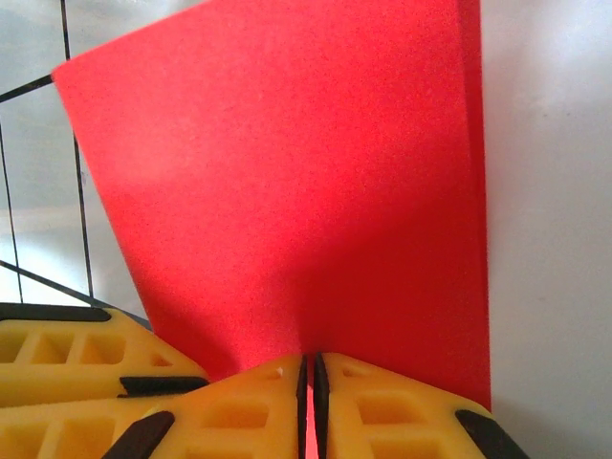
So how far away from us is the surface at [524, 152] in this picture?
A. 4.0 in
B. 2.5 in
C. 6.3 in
B.
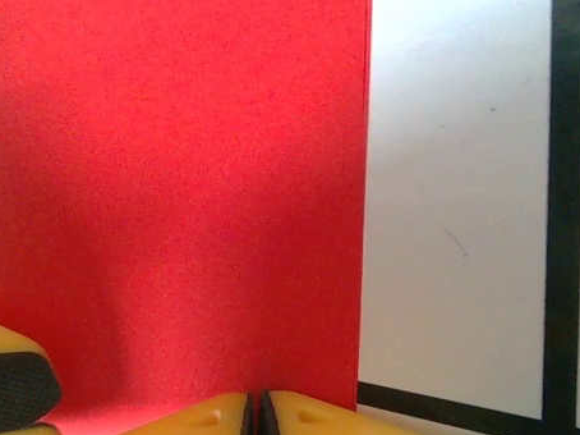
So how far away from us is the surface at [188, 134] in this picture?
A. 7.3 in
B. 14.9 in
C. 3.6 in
C.
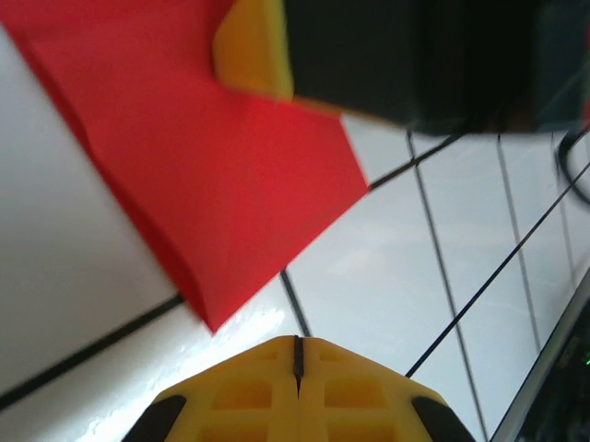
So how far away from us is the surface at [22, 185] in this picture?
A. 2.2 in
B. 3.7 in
B.
